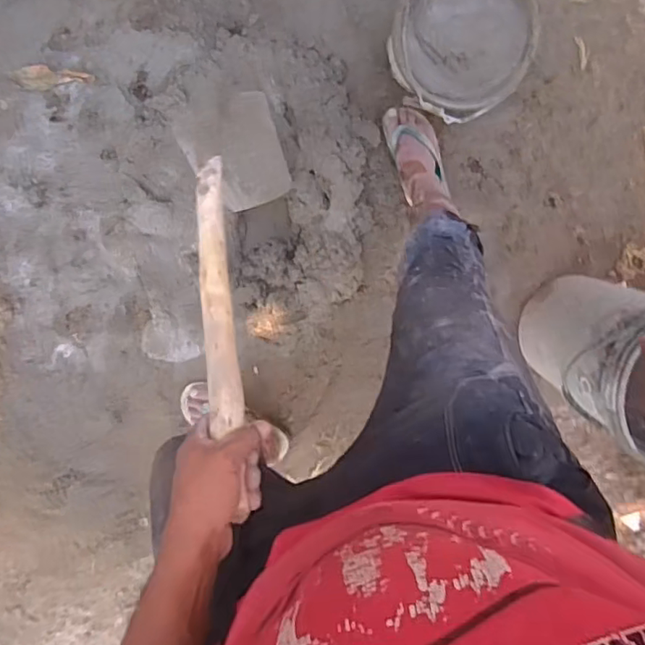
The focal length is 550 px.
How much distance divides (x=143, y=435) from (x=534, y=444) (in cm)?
100.9

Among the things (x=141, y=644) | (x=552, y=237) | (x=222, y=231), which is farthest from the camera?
(x=552, y=237)

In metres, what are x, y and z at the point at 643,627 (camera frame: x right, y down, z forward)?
(0.135, 0.124, 0.275)

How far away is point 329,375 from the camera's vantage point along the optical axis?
1318 millimetres

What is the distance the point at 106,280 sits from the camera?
3.999ft

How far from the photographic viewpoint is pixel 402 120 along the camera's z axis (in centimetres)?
116.4

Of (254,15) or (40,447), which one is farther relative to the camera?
(40,447)

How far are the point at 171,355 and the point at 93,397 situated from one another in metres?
0.215

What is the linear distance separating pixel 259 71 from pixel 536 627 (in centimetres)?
109.1

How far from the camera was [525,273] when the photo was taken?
51.60 inches

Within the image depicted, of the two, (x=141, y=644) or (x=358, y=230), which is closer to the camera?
(x=141, y=644)

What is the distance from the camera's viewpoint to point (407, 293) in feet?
2.520

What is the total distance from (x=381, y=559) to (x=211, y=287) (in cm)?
38.3

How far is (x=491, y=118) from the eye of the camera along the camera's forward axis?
3.949 ft

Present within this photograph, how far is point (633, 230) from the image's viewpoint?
134.0cm

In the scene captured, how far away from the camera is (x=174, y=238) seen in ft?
3.860

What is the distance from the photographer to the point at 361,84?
116.3 centimetres

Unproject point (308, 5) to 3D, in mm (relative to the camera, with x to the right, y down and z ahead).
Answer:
(-33, -716, 1121)

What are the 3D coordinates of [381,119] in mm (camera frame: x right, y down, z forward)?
(130, -462, 1175)

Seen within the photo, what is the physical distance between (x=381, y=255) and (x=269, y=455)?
0.509 metres

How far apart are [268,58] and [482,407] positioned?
893mm

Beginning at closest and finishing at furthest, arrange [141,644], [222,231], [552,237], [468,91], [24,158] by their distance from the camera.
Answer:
[141,644], [222,231], [468,91], [24,158], [552,237]

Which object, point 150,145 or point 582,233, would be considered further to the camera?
point 582,233
